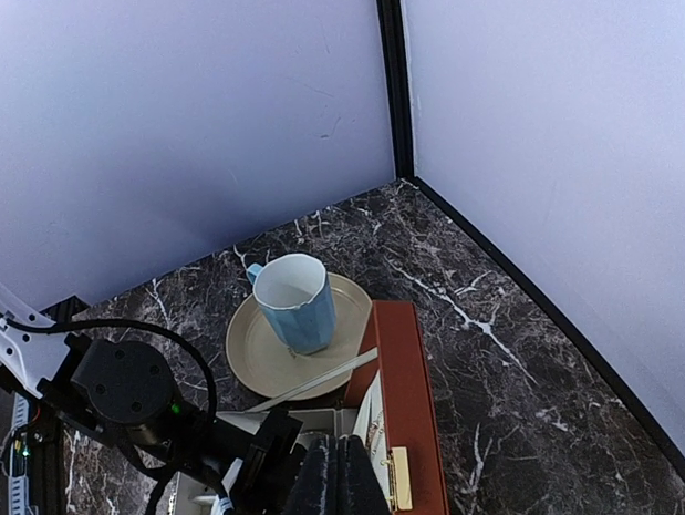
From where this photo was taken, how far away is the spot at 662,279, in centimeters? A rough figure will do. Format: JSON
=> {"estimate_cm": 29}
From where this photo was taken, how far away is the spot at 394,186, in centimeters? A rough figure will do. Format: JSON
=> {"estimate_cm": 71}
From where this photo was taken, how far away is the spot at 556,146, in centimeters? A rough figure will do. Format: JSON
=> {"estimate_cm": 38}
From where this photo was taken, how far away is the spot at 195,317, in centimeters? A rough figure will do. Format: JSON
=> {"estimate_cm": 55}
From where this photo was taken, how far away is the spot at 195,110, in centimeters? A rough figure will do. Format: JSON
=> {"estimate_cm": 54}
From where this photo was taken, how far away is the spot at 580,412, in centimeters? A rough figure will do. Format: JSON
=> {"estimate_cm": 36}
